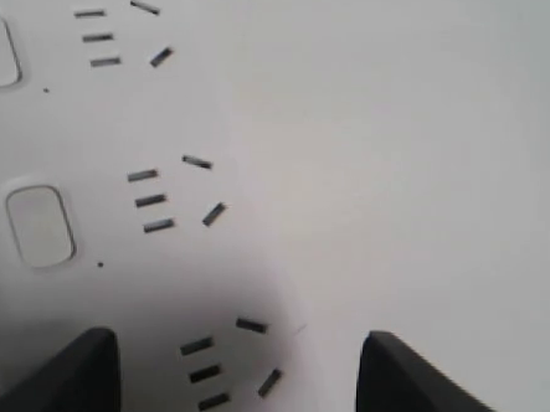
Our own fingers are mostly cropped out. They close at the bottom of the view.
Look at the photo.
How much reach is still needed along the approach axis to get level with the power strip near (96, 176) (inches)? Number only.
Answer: 1.5
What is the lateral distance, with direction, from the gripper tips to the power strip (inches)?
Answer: left 1.3
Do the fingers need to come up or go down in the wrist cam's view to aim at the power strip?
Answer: up
